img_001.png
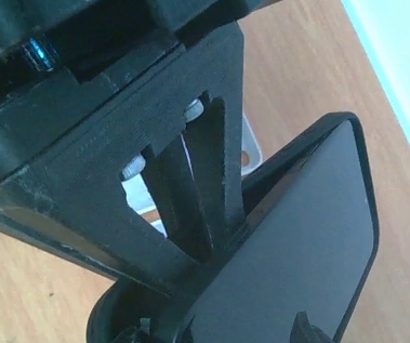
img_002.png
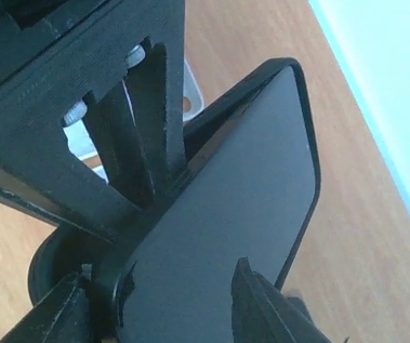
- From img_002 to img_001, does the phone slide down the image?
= yes
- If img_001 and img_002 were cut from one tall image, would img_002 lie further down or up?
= down
